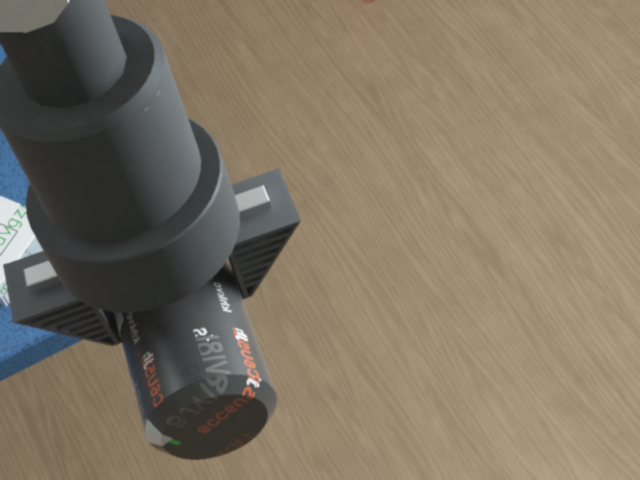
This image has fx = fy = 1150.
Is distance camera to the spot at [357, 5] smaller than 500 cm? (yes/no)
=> yes
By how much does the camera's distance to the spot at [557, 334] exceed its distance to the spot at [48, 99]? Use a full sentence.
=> Depth-wise, the spot at [557, 334] exceeds the spot at [48, 99] by 124.1 cm.
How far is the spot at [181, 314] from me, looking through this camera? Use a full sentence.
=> The camera is separated from the spot at [181, 314] by 51.0 cm.
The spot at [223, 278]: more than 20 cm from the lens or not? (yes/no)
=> yes
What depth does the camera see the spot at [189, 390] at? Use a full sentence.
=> The distance from the camera to the spot at [189, 390] is 48.6 cm.
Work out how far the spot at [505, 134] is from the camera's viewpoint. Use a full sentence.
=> The spot at [505, 134] sits 184.1 cm from the camera.
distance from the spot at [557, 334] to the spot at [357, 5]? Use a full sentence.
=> The segment joining the spot at [557, 334] and the spot at [357, 5] has a length of 70.3 cm.
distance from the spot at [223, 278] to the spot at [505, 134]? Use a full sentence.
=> The distance separating the spot at [223, 278] and the spot at [505, 134] is roughly 136.3 cm.
